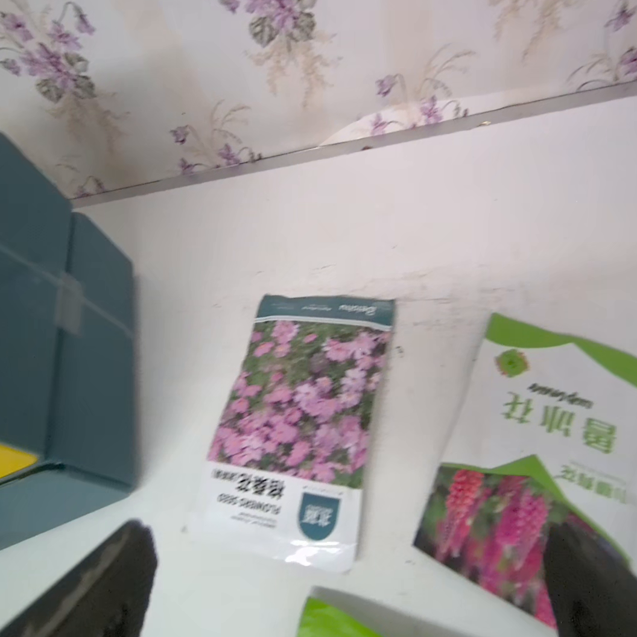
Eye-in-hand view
Fingertips: closer than 30cm to the white bag at pixel x=552, y=447?
Answer:
Yes.
